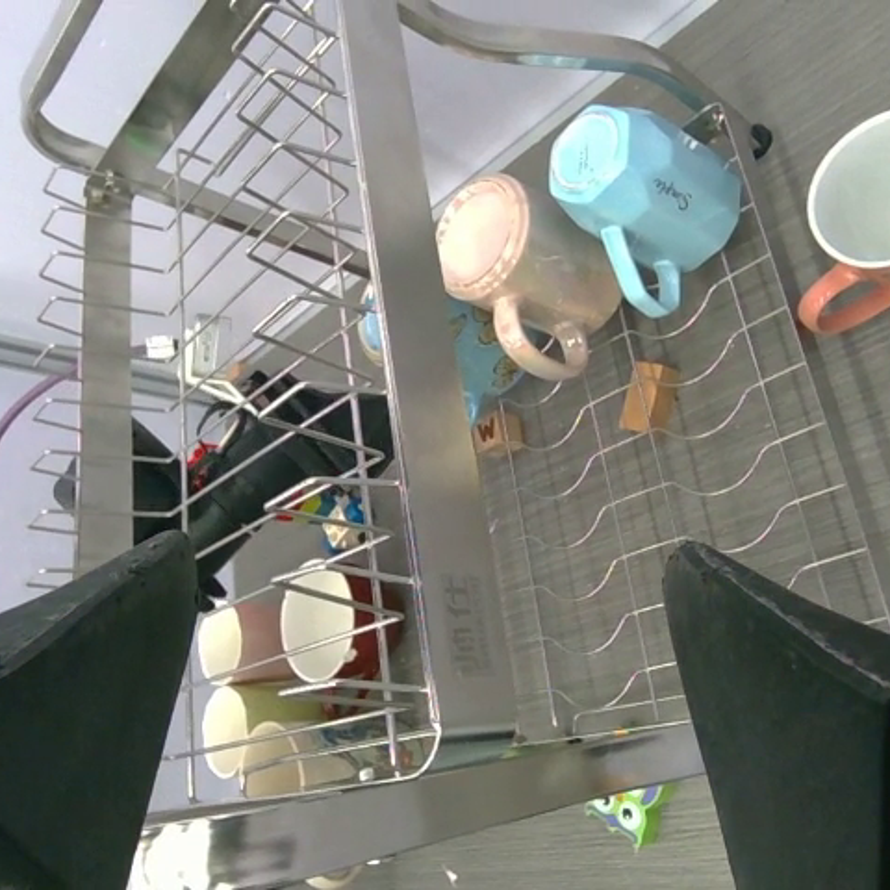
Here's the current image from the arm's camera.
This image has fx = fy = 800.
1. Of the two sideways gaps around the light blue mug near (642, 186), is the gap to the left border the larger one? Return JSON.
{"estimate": "yes"}
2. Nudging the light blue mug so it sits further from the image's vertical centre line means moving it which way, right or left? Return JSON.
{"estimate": "right"}
